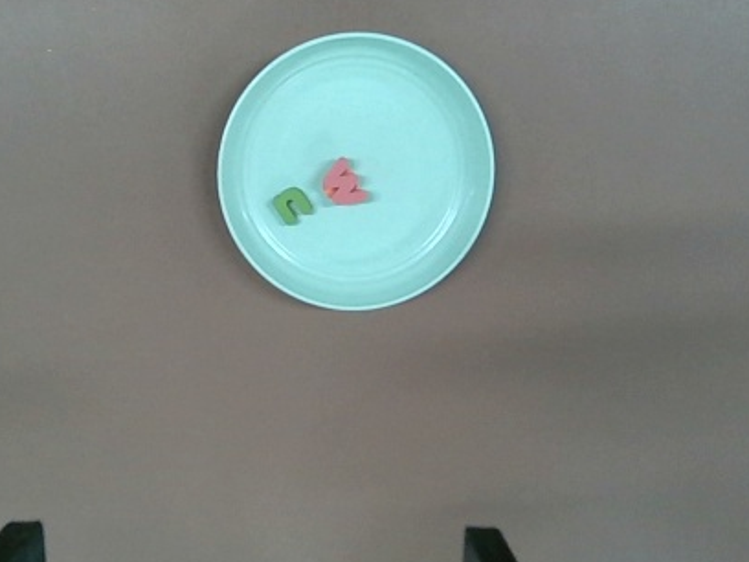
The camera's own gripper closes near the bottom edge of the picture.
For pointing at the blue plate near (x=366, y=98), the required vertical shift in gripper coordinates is up.
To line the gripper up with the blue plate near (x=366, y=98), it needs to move 5.7 centimeters right.
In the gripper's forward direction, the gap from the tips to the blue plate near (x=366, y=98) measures 36.8 centimeters.
